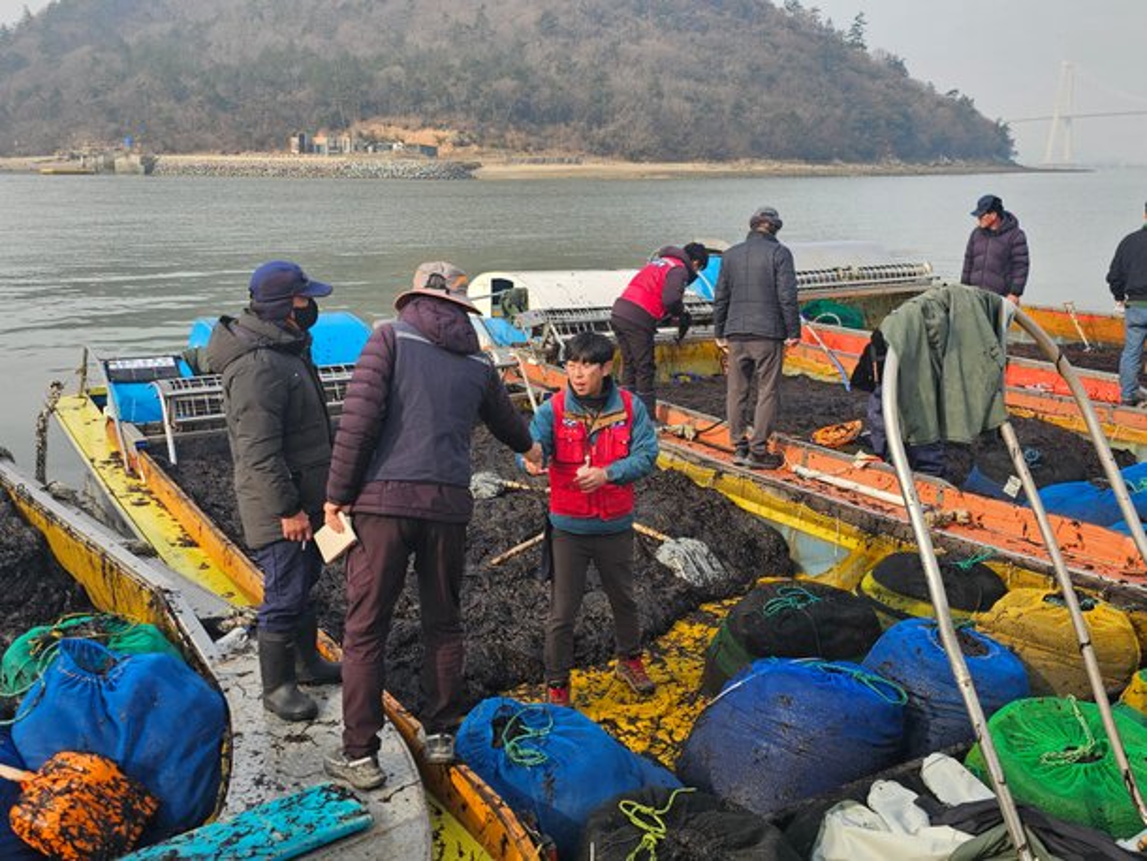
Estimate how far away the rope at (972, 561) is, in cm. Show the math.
Edge pixels: (950, 561), (990, 556)
True size ~ 20.3 cm
Size in the image = sqrt((990 - 950)**2 + (561 - 556)**2) = 40 px
Focal length ~ 1040 px
Depth = focal length * true size / size in the image = 1040 * 20.3 / 40 = 527.8 cm
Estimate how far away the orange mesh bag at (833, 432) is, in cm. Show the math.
Edge pixels: (811, 441), (861, 431)
True size ~ 38.6 cm
Size in the image = sqrt((861 - 811)**2 + (441 - 431)**2) = 51 px
Depth = focal length * true size / size in the image = 1040 * 38.6 / 51 = 787.1 cm
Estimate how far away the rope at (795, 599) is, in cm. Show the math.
Edge pixels: (762, 610), (819, 598)
True size ~ 25.7 cm
Size in the image = sqrt((819 - 762)**2 + (610 - 598)**2) = 58 px
Depth = focal length * true size / size in the image = 1040 * 25.7 / 58 = 460.8 cm
